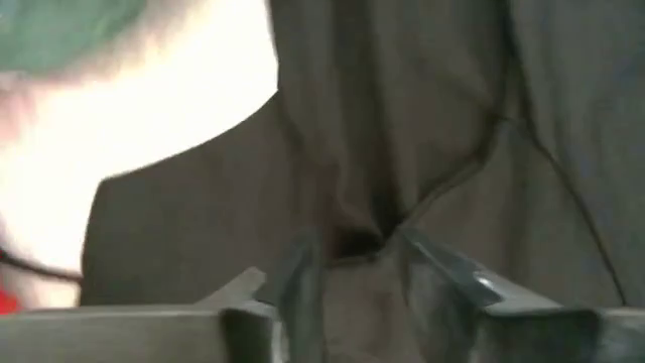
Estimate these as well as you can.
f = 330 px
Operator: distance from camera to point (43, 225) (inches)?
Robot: 7.5
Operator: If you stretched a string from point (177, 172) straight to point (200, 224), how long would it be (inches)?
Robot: 1.2
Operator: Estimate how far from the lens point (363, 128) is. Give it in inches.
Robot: 6.3
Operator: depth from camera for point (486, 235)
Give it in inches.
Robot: 6.1
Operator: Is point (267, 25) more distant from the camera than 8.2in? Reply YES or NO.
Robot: NO.
